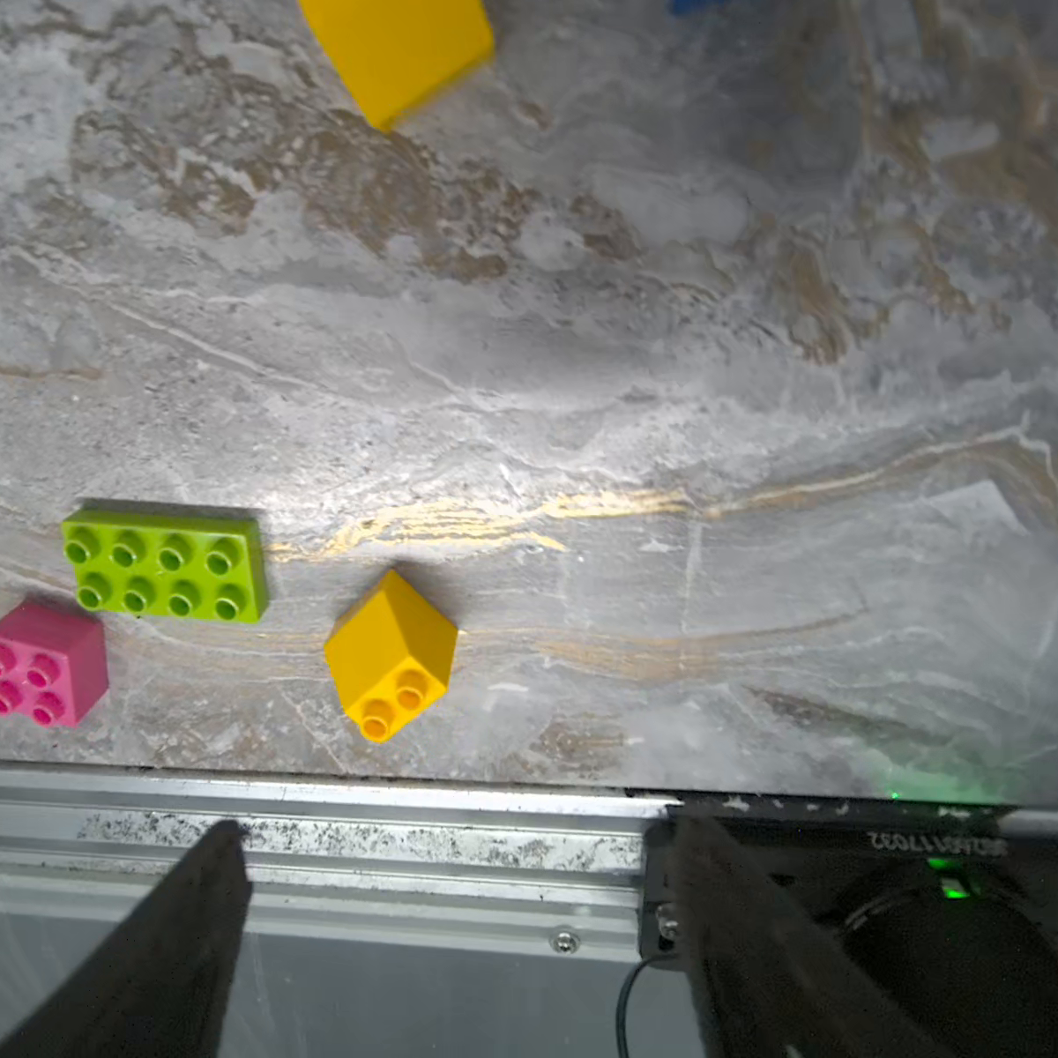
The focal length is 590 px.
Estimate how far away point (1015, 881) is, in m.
0.218
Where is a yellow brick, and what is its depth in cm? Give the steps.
Pixel: (390, 648)
Endpoints: (344, 616), (431, 703)
Apparent size = √((431 - 344)² + (703 - 616)²) = 123 px
Real size ≈ 4.0 cm
Depth = focal length × real size / apparent size = 590 × 4.0 / 123 = 19.2 cm
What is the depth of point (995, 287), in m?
0.146
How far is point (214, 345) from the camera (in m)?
0.174
